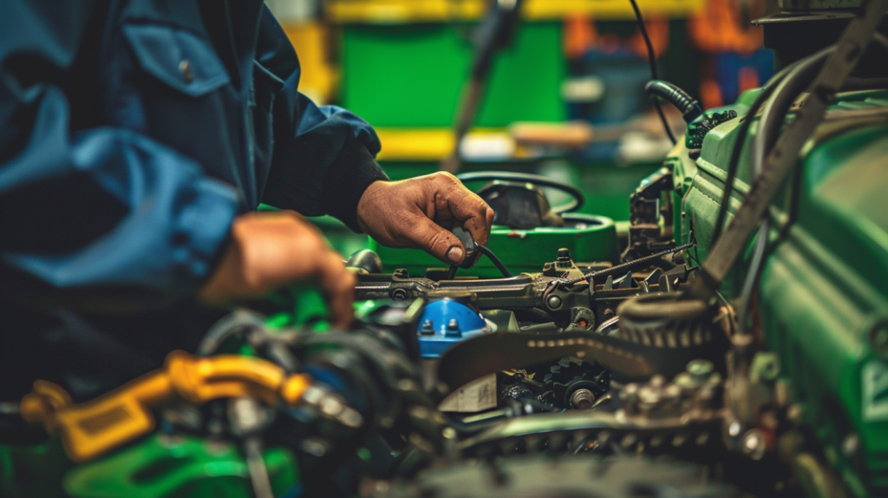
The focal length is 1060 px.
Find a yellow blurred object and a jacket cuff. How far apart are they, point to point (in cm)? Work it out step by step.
Yellow blurred object: pixel (151, 394), depth ≈ 91.0 cm
Jacket cuff: pixel (205, 227), depth ≈ 93.6 cm
Difference in the image plane ≈ 15.0 cm
Depth difference = 93.6 − 91.0 = 2.6 cm
Total distance = √(difference in the image plane² + depth difference²) = √(15.0² + 2.6²) = 15.2 cm
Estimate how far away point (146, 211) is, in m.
0.930
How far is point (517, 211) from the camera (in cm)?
162.7
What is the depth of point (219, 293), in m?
0.962
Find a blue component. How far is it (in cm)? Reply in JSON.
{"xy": [447, 327], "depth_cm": 118.5}
